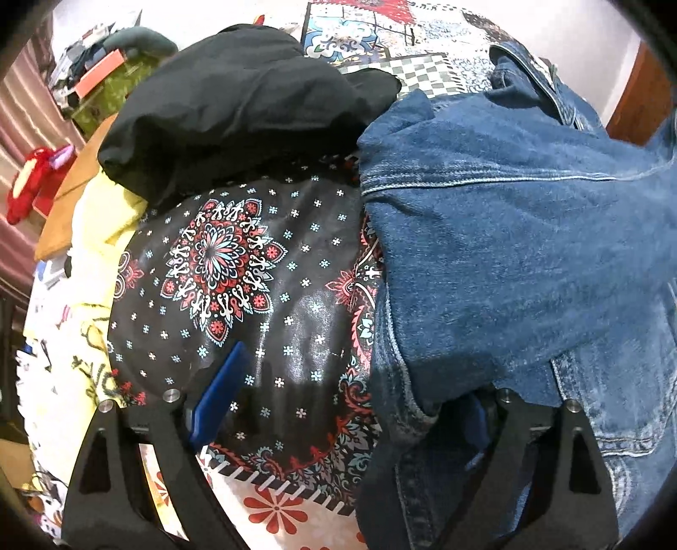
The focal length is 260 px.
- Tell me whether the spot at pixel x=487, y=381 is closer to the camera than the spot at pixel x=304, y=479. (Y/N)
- Y
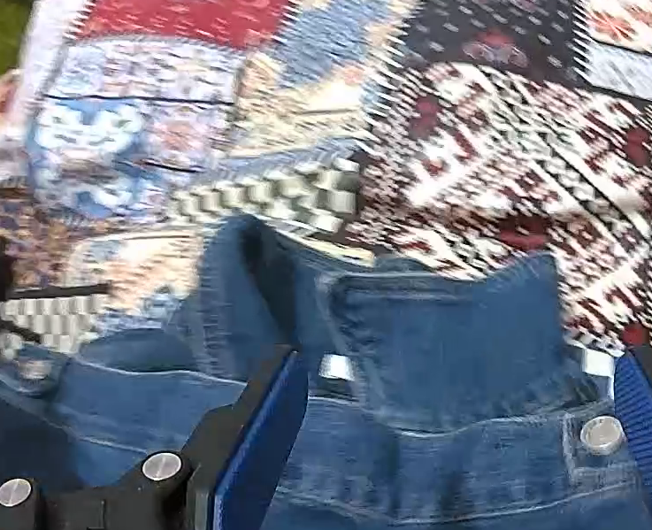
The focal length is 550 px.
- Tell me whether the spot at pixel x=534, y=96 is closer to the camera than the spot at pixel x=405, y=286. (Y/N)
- N
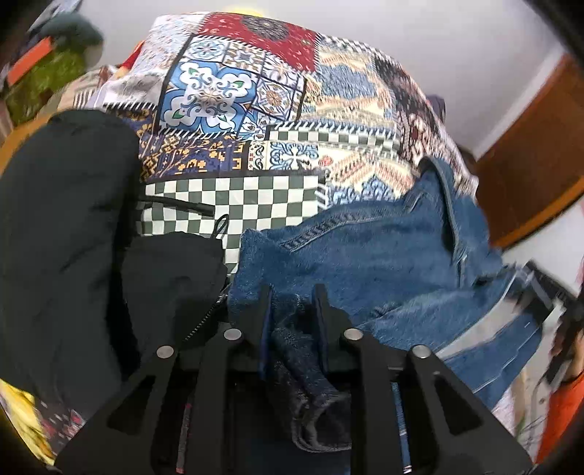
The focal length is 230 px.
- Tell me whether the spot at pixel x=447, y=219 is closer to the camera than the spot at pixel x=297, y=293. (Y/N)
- N
